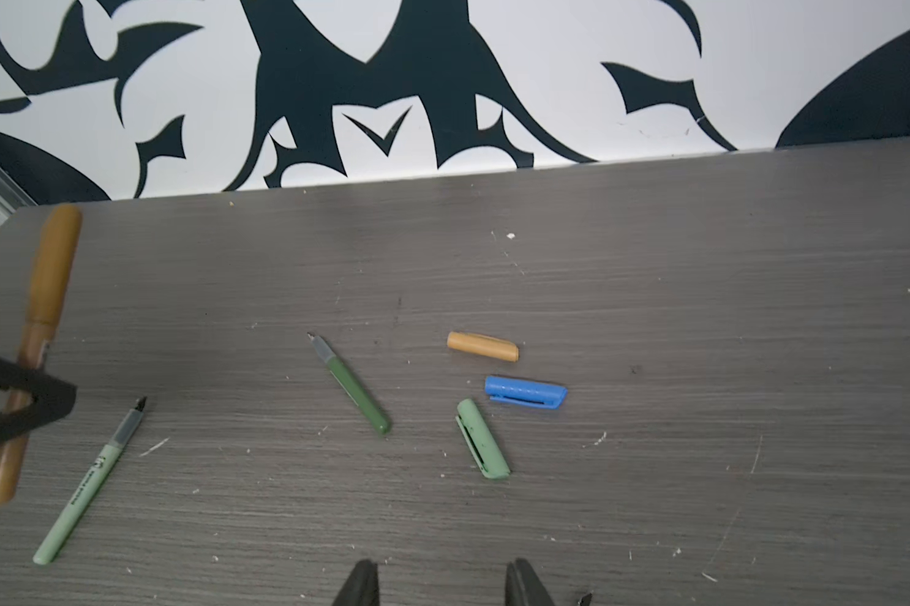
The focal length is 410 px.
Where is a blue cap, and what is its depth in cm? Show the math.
Location: (522, 392)
Endpoints: (484, 386), (563, 398)
Apparent size = √((563 − 484)² + (398 − 386)²) = 80 px
Physical size ≈ 5.7 cm
Depth = focal length × physical size ÷ apparent size = 410 × 5.7 ÷ 80 = 29.2 cm
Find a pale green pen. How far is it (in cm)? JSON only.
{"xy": [97, 474], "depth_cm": 31.7}
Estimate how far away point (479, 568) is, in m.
0.247
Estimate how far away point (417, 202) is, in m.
0.471
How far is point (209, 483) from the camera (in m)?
0.307
